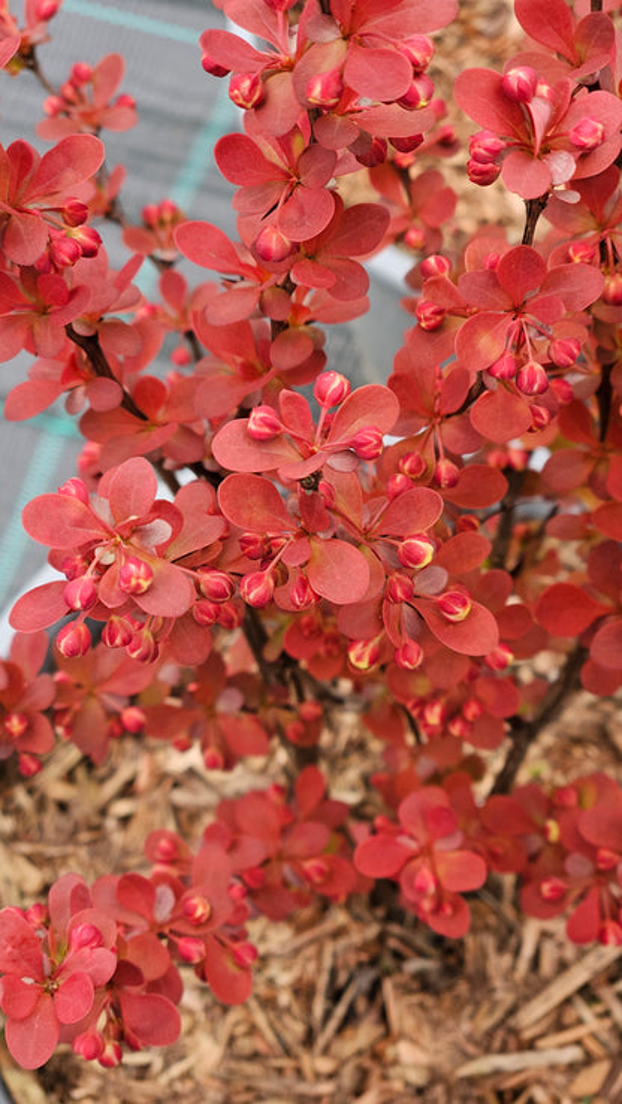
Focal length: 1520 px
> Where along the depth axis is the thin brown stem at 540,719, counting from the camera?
49.9 cm from the camera.
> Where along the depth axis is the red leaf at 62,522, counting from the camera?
35.5 cm from the camera.
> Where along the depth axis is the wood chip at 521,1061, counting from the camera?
52.7 cm from the camera.
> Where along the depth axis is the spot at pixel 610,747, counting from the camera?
61.4 cm from the camera.
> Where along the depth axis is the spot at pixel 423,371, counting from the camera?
39.3 cm from the camera.
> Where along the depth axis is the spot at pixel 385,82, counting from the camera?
33.4 cm from the camera.
